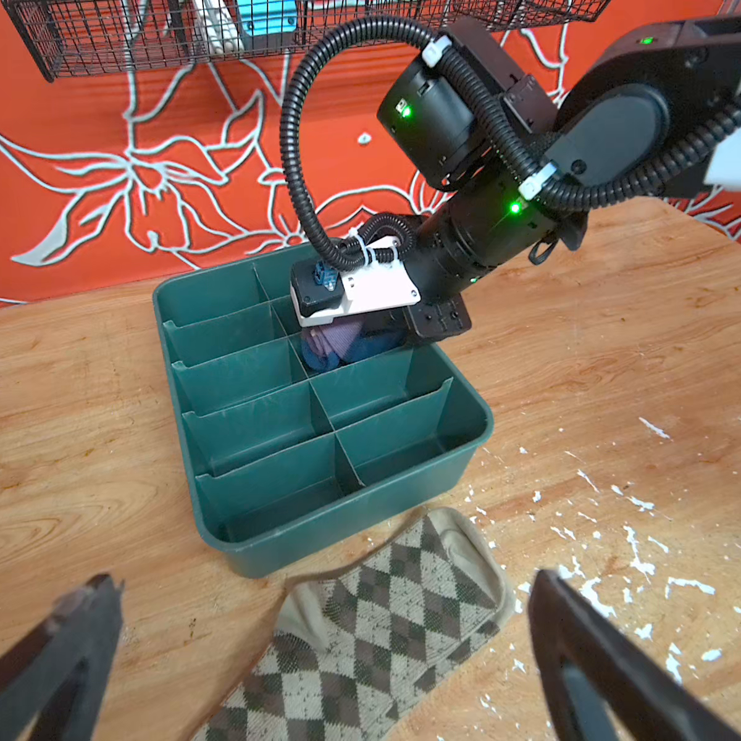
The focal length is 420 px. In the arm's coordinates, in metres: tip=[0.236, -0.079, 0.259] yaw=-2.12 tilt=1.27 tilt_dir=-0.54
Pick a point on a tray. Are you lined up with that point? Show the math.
Tray: pixel (478, 417)
Spot straight below the gripper: (328, 739)
Offset right in the picture ≈ 0.129 m
Offset up in the picture ≈ 0.178 m
Picture right, in the arm's axes = (cos(yaw), sin(yaw)) = (cos(-2.12), sin(-2.12)) = (-0.522, -0.853)
Picture up, in the arm's axes = (-sin(yaw), cos(yaw)) = (0.853, -0.522)
Move = offset right × picture right + offset up × picture up = 0.129 × (-0.522, -0.853) + 0.178 × (0.853, -0.522) = (0.084, -0.203) m
New position = tip + move = (0.236, -0.079) + (0.084, -0.203) = (0.320, -0.282) m
Length of the move = √(0.084² + (-0.203)²) = 0.220 m
Lined up (within 0.02 m)? 0.220 ≥ 0.02, so no
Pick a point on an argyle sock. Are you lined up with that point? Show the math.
Argyle sock: pixel (389, 628)
Spot straight below the gripper: (328, 739)
Offset right in the picture ≈ 0.045 m
Offset up in the picture ≈ 0.056 m
Picture right, in the arm's axes = (cos(yaw), sin(yaw)) = (cos(-2.12), sin(-2.12)) = (-0.522, -0.853)
Picture up, in the arm's axes = (-sin(yaw), cos(yaw)) = (0.853, -0.522)
Move = offset right × picture right + offset up × picture up = 0.045 × (-0.522, -0.853) + 0.056 × (0.853, -0.522) = (0.024, -0.068) m
New position = tip + move = (0.236, -0.079) + (0.024, -0.068) = (0.260, -0.147) m
Length of the move = √(0.024² + (-0.068)²) = 0.072 m
Lined up (within 0.02 m)? 0.072 ≥ 0.02, so no
